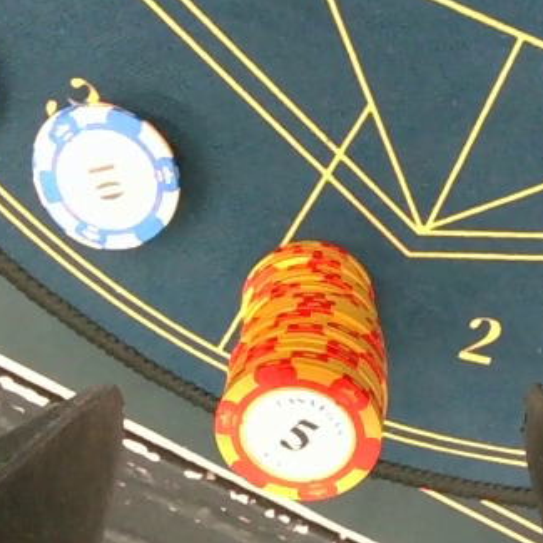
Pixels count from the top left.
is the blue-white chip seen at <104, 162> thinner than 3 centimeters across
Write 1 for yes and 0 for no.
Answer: 0
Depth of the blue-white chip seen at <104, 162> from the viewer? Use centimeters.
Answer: 19.8 centimeters.
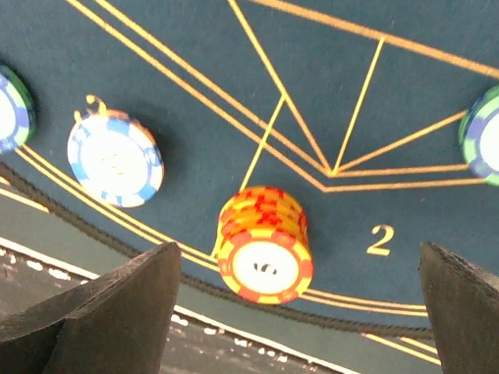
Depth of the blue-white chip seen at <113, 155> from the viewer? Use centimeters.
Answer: 17.5 centimeters.
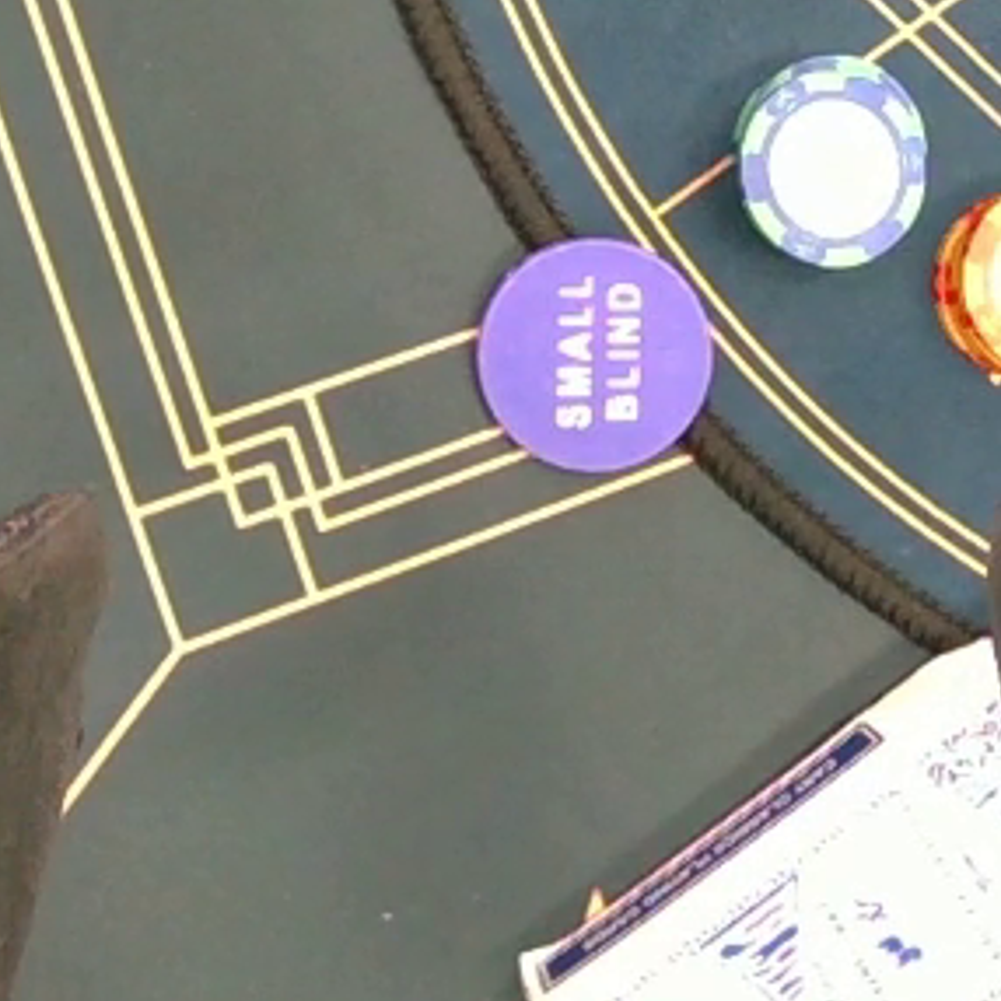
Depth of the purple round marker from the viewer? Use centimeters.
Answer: 30.4 centimeters.
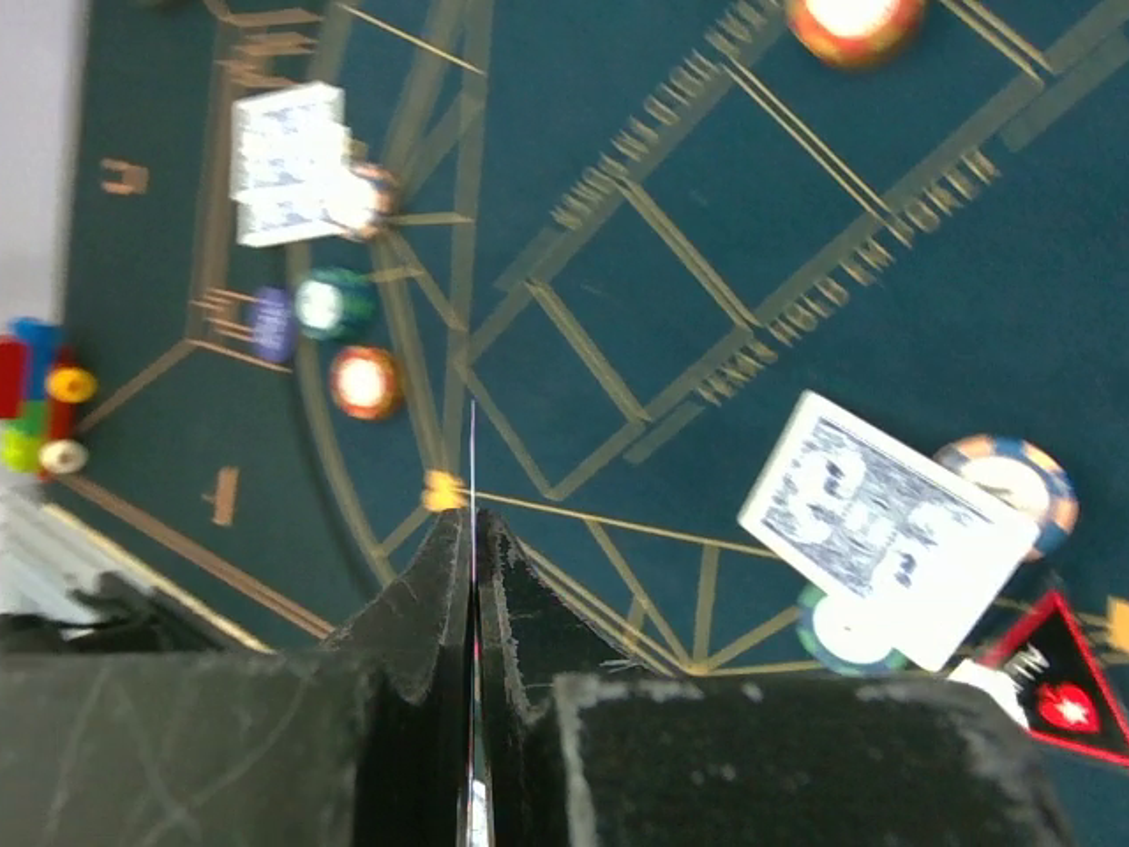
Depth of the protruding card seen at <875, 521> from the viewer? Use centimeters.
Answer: 27.9 centimeters.
